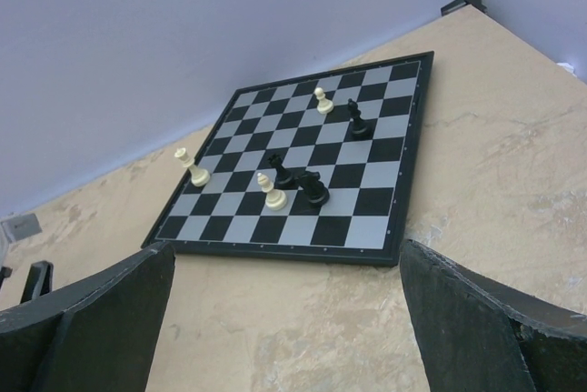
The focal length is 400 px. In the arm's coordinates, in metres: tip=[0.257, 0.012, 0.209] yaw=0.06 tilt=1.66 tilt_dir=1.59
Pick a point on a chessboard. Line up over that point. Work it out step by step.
Chessboard: pixel (216, 221)
Where the gripper would land: below the image
Offset right in the image ≈ -0.155 m
Offset up in the image ≈ 0.237 m
Image right, in the arm's axes = (cos(yaw), sin(yaw)) = (cos(0.06), sin(0.06)) = (0.998, 0.060)
Image up, in the arm's axes = (-sin(yaw), cos(yaw)) = (-0.060, 0.998)
Move = offset right × image right + offset up × image up = -0.155 × (0.998, 0.060) + 0.237 × (-0.060, 0.998) = (-0.169, 0.227) m
Target = tip + move = (0.257, 0.012) + (-0.169, 0.227) = (0.088, 0.239) m
Distance to move = √((-0.169)² + 0.227²) = 0.283 m
Lined up before moving (within 0.02 m)? 0.283 ≥ 0.02, so no
